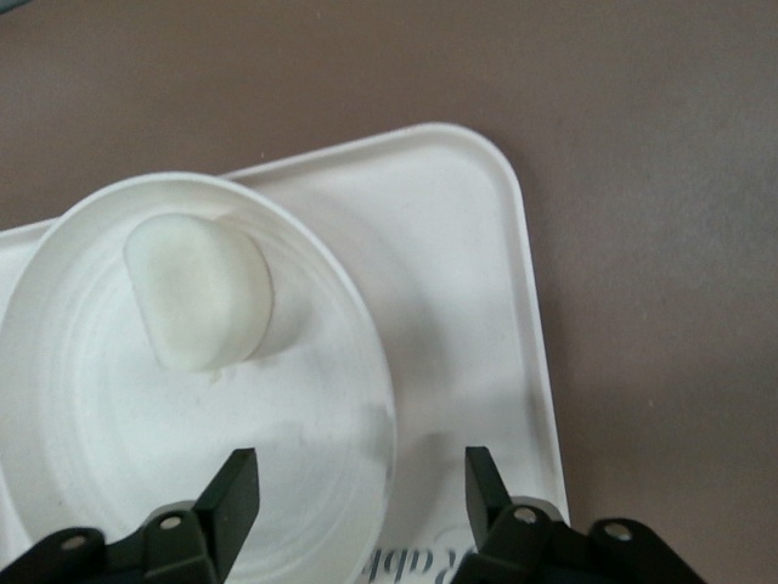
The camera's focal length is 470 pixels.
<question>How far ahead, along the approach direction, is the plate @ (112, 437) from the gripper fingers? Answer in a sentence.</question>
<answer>Counting only the direction the gripper points, the plate is ahead of the jaw tips by 6.7 cm.</answer>
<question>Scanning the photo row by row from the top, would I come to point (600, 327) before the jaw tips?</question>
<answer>Yes.</answer>
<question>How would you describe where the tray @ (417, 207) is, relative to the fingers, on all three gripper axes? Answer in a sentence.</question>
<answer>Measured from the fingertips in the gripper frame, the tray lies 2.1 cm to the right, 9.1 cm up and 3.7 cm forward.</answer>
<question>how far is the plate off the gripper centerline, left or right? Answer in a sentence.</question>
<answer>Taken left-right from the claw, the plate is located 12.7 cm to the left.</answer>
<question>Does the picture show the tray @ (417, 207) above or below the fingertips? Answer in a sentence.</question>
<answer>The tray @ (417, 207) appears above the fingertips in the picture.</answer>
